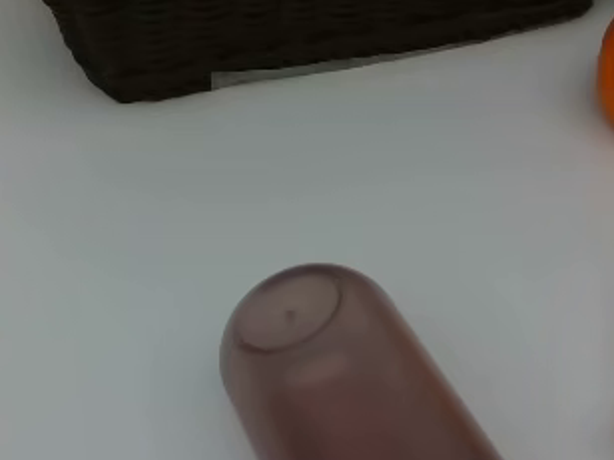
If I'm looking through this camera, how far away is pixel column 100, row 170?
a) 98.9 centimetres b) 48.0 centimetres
b)
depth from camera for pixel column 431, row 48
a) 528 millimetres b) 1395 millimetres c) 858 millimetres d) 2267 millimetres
a)
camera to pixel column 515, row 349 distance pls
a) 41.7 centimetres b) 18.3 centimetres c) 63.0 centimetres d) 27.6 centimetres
a)
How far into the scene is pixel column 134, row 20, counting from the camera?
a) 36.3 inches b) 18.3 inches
b)
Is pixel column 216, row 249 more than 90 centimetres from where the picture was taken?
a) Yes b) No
b)
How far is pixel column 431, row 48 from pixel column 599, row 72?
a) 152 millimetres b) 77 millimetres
b)
